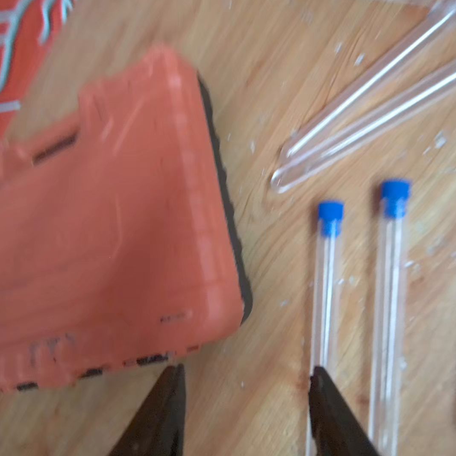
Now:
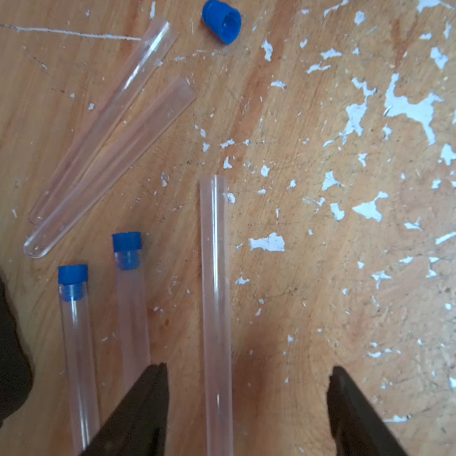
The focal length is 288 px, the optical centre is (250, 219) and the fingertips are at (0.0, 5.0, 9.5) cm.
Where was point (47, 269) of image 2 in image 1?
[282, 204]
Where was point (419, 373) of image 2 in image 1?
out of view
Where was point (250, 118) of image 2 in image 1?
out of view
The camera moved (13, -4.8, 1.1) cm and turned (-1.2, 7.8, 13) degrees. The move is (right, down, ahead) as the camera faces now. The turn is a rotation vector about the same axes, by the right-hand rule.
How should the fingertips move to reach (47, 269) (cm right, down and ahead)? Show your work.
Same point in image 1: (282, 204)
Lens distortion: small
Without the rotation = (282, 204) rotated by (1.2, -7.8, -13) degrees = (238, 196)
Disparity in x = 238 - 47 = 191 px
Pixels from centre = 238 - 250 = -12 px
Depth = (focal length * move right - pixels from centre * move ahead) / disparity = (288 * 13 - (-12) * 1.1) / 191 = (3744 - (-13.2)) / 191 = 3757.2 / 191 = 19.7 cm
Right of the camera = (x - centre x) * depth / focal length = (47 - 250) * 19.7 / 288 = -13.9 cm
Down from the camera = (y - centre y) * depth / focal length = (269 - 219) * 19.7 / 288 = 3.4 cm
From the fingertips = (right, down, depth) - fingertips = (-13.9, 3.4, 19.7) - (0.0, 5.0, 9.5) = (-13.9, -1.6, 10.2) cm
Would the fingertips close on that exact spot? no
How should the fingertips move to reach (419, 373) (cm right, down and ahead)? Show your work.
Same point in image 1: out of view, so can't triangulate
Depth by eye: about 13.4 cm
Right of the camera: about 7.9 cm
Down from the camera: about 6.7 cm
From the fingertips = (right, down, depth) - fingertips = (7.9, 6.7, 13.4) - (0.0, 5.0, 9.5) = (7.9, 1.7, 3.9) cm
Would the fingertips close on that exact spot? no
